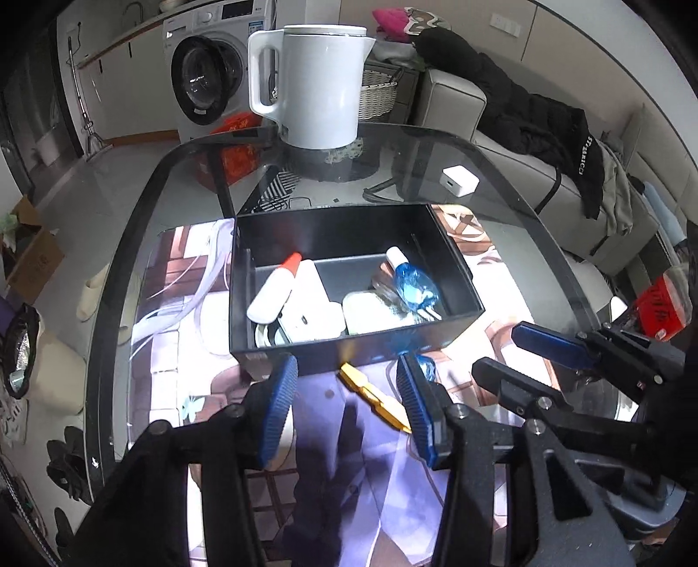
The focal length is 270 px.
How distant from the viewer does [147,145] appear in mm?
1238

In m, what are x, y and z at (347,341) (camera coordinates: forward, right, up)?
(0.161, 0.000, -0.031)

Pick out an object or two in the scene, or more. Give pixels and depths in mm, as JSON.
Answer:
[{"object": "black rectangular box", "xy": [349, 349], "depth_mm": 174}, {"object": "red-capped white glue bottle", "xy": [274, 290], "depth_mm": 207}]

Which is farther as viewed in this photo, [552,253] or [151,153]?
[151,153]

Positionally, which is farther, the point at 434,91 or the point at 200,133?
the point at 200,133

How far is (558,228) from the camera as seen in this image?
2.932ft

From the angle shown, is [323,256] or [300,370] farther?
[323,256]

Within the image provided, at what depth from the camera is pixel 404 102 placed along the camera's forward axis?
3.267ft

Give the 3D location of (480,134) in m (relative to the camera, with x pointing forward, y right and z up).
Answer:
(0.776, 0.486, 0.569)

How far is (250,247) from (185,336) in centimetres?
10.5

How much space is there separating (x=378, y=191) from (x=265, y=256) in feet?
0.639

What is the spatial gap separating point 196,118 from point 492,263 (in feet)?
4.472

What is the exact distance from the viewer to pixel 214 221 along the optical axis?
0.296 metres

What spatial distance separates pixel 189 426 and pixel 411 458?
17.7cm

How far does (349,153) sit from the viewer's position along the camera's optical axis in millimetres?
414

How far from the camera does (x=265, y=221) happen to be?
0.702ft

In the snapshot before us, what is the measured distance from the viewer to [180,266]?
255 mm

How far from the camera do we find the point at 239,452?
61 millimetres
